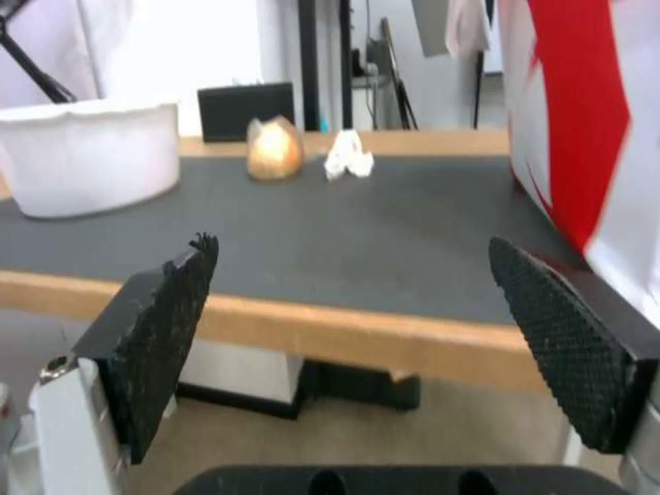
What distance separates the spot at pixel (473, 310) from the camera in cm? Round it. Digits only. 21
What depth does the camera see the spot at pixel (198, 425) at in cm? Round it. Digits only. 113
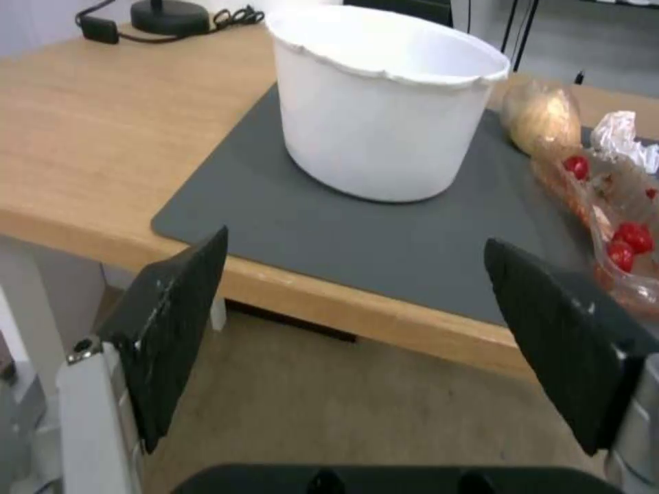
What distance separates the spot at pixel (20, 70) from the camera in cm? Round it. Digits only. 43
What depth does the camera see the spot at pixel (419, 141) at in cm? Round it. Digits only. 28
